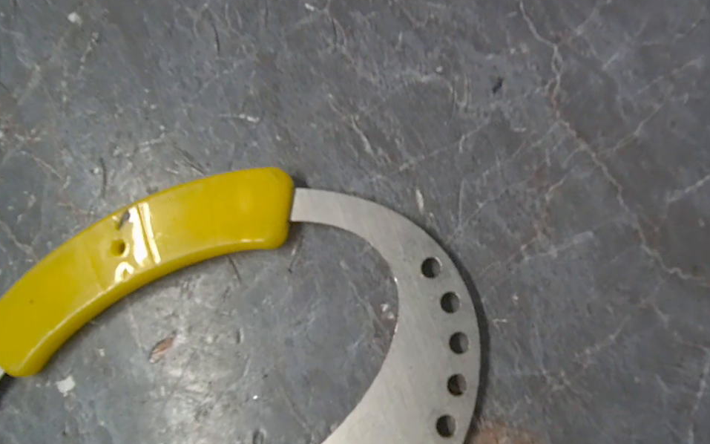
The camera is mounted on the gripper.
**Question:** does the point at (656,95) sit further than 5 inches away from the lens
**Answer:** No.

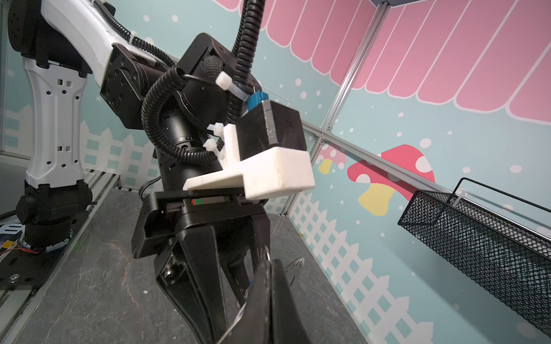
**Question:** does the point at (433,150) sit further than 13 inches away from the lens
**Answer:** Yes.

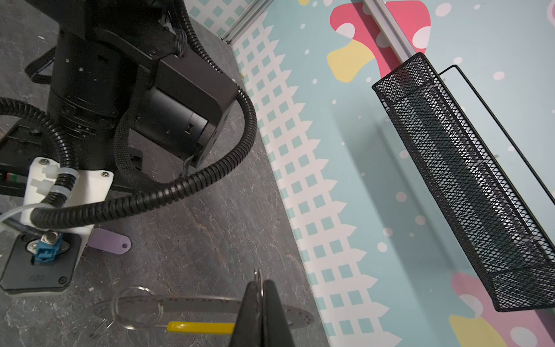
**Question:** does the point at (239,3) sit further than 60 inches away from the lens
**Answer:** No.

